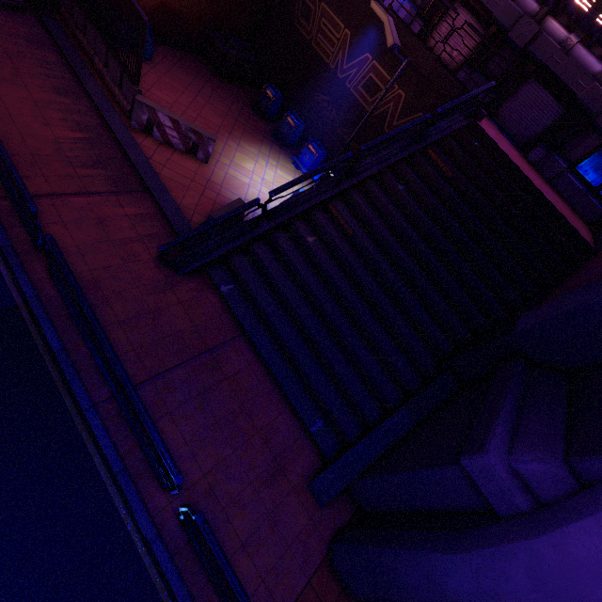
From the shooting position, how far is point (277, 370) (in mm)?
7711

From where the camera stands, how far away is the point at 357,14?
476 inches

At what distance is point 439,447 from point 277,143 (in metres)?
13.6

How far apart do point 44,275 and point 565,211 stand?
15959mm

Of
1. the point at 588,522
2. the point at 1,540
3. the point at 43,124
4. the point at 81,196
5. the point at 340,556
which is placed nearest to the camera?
the point at 588,522

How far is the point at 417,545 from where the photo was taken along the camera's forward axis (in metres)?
4.86

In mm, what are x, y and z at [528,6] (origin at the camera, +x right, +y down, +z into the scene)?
(9204, -11948, 12195)

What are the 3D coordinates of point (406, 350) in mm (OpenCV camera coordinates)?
(2933, 1369, 8344)

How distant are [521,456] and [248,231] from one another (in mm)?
7390

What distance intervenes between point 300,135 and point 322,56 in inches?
130

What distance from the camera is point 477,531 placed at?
14.4 feet

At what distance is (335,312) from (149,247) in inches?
204

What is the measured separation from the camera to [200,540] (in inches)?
192

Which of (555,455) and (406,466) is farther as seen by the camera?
(406,466)

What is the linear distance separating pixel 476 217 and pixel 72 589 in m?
12.6

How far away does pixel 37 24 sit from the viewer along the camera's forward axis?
9.73 m

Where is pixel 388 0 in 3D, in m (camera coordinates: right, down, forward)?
(4.34, -14.98, 15.00)

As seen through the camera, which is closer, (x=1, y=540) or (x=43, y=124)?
(x=1, y=540)

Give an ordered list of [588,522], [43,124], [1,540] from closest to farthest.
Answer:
1. [588,522]
2. [1,540]
3. [43,124]

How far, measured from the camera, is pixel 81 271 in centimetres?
656

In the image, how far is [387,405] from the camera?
7.86m

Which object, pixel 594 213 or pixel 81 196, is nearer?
pixel 81 196

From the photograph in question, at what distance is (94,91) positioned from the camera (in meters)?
9.41
